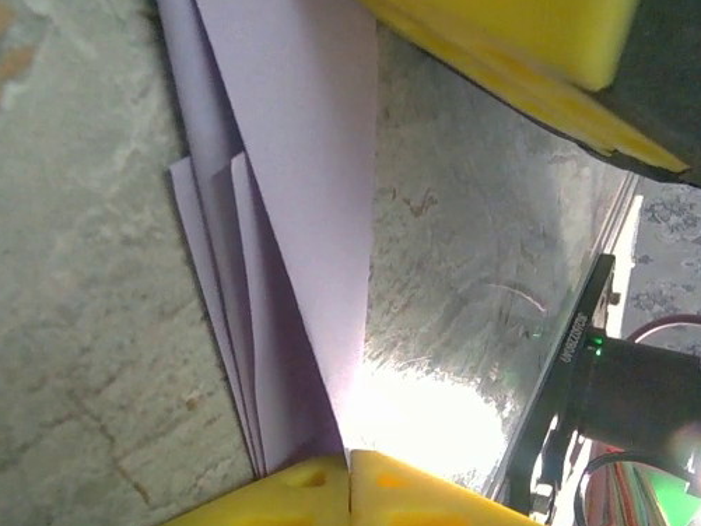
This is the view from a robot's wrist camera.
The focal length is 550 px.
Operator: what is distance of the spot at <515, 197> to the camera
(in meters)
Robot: About 0.180 meters.
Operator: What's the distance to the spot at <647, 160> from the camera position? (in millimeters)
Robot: I'd say 80 millimeters.
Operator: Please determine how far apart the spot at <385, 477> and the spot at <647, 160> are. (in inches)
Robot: About 2.3 inches, straight-line.
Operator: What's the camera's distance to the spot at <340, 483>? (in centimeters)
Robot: About 7.7 centimeters from the camera.
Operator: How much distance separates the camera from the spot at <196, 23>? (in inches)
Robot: About 2.3 inches from the camera.
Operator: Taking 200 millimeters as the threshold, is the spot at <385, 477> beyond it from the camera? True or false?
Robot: False
